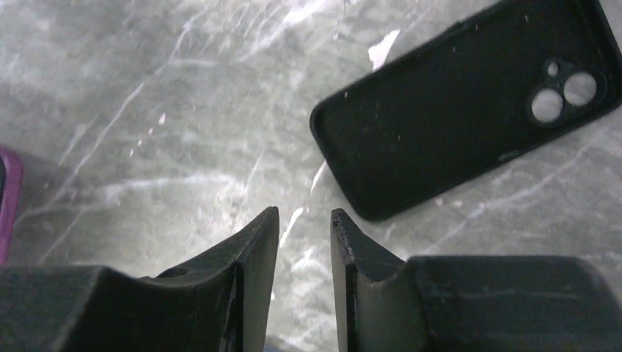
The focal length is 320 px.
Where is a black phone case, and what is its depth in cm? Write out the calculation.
Location: (430, 121)
Endpoints: (440, 36), (503, 163)
Apparent span = sqrt((503 - 440)^2 + (163 - 36)^2) = 142 px
Physical span ≈ 7.8 cm
Distance = focal length * physical span / apparent span = 320 * 7.8 / 142 = 17.6 cm
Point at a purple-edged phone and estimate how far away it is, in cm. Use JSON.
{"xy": [12, 168], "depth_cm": 17.1}
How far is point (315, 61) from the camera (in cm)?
18.0
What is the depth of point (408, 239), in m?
0.191
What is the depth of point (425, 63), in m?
0.171
